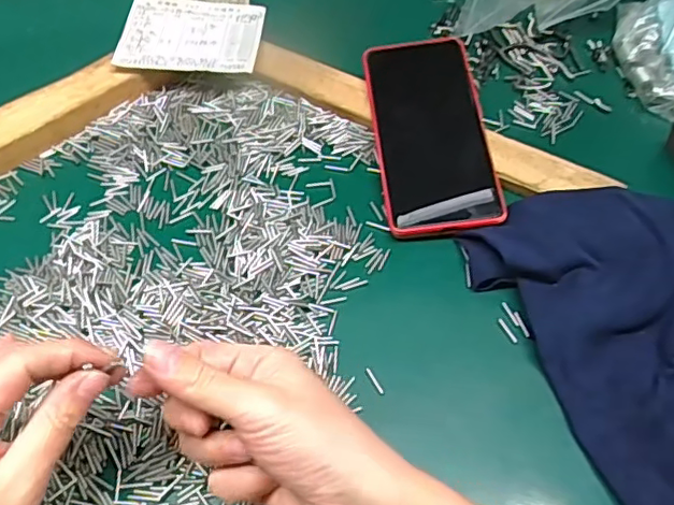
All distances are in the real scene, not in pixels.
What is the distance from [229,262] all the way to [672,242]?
0.885 feet

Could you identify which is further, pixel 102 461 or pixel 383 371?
pixel 383 371

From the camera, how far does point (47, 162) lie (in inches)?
17.96

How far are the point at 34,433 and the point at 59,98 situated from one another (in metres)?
0.29

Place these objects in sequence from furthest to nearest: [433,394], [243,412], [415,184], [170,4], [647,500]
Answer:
[170,4] > [415,184] > [433,394] > [647,500] > [243,412]

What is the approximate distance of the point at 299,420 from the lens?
268 millimetres

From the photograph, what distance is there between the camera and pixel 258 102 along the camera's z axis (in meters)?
0.49

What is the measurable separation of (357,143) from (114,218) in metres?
0.18

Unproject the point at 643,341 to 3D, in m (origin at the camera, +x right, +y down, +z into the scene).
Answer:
(0.178, 0.052, 0.381)

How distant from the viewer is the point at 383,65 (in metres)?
0.48

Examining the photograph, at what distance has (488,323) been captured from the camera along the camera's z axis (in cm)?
39.5

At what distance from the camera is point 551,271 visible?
1.278 ft

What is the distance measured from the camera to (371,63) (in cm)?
48.5

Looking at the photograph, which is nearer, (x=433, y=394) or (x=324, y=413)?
(x=324, y=413)

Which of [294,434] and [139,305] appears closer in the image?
[294,434]

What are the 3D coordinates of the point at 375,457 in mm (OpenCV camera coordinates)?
(17, 88, 274)

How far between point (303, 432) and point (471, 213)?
21.1 centimetres

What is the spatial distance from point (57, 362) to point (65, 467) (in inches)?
4.10

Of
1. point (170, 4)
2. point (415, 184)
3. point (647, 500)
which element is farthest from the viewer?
point (170, 4)

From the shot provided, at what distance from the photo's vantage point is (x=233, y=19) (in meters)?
0.52

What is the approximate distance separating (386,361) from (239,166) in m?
0.18

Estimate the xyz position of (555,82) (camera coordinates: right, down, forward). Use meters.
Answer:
(0.173, -0.135, 0.515)

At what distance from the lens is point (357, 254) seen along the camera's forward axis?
0.42 metres
